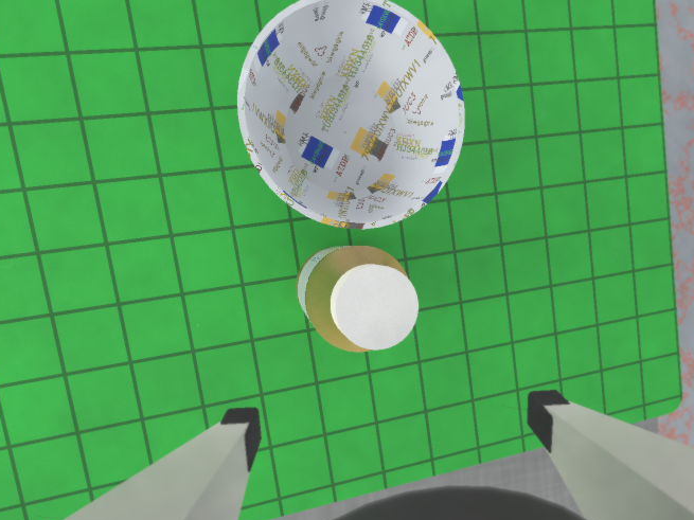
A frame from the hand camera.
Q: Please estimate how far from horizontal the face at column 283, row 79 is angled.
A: approx. 57 deg
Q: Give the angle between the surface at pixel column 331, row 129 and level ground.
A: approx. 0 deg
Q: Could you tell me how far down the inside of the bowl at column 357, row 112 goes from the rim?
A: approx. 4cm
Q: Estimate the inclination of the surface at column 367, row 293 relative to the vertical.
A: approx. 90 deg
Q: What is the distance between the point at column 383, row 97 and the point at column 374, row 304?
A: approx. 14cm
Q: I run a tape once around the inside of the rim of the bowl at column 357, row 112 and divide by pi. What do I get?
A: approx. 10cm
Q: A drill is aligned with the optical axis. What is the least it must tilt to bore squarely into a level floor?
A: approx. 10 deg
